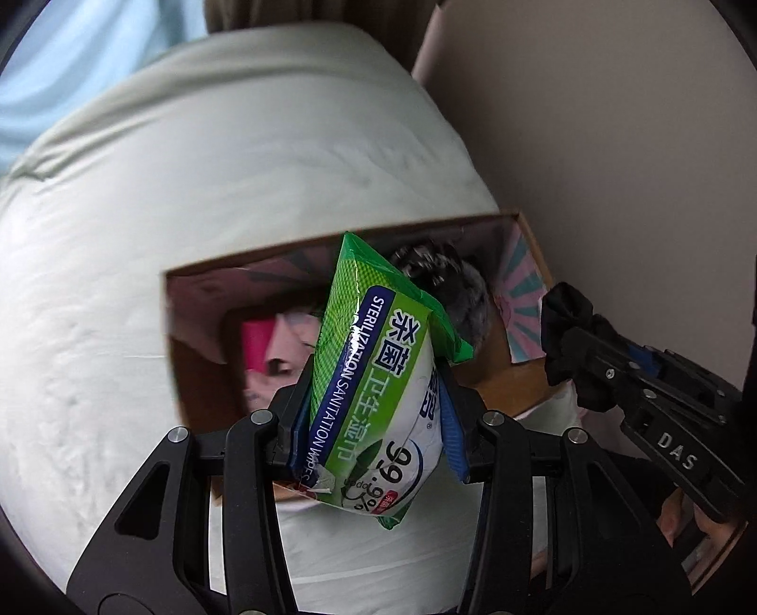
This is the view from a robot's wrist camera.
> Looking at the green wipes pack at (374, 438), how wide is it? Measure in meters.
~0.044m
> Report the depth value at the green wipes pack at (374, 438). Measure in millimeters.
~86mm
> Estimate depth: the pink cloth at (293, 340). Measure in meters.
~0.212m
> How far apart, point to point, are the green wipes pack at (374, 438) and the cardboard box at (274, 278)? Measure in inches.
~7.0in
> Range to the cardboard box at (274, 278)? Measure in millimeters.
~229mm
